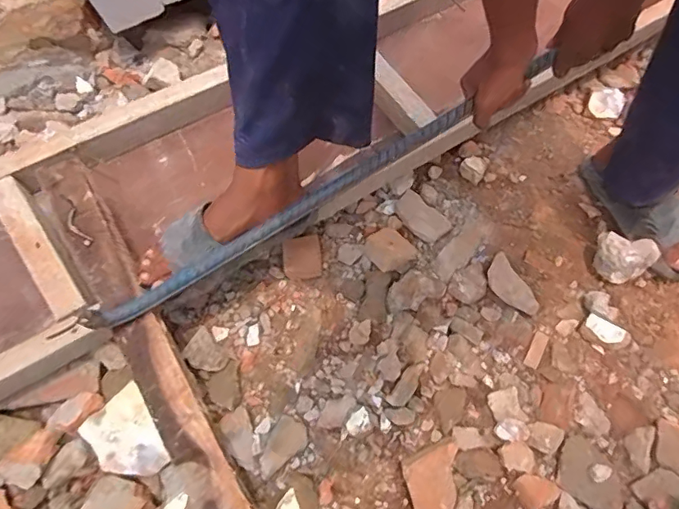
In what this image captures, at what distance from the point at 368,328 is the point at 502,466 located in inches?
10.13

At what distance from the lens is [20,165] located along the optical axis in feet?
2.337

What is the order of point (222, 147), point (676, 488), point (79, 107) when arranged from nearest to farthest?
point (676, 488), point (222, 147), point (79, 107)

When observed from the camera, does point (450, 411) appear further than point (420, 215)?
No

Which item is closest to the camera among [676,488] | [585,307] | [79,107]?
[676,488]

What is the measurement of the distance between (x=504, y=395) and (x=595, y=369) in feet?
0.480

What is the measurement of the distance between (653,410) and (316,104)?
610 millimetres

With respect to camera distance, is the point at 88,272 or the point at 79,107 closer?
the point at 88,272

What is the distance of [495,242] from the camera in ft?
2.508

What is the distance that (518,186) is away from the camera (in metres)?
0.816

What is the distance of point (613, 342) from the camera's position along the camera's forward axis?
0.664 meters

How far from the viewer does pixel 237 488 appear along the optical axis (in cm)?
56.9

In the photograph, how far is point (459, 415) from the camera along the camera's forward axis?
658mm

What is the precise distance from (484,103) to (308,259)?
33.9 centimetres

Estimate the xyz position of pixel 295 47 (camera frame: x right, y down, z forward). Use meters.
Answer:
(-0.043, -0.205, 0.481)

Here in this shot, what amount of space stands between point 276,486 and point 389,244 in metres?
0.368

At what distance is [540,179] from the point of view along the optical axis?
0.816 meters

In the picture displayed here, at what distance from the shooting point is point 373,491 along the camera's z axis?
2.045ft

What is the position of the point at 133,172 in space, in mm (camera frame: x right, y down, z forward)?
(-316, -128, 775)

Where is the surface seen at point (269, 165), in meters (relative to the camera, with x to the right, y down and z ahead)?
(-0.084, -0.107, 0.590)

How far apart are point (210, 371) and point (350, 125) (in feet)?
1.285

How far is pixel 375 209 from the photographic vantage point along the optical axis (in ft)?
2.619

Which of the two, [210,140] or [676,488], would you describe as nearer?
[676,488]
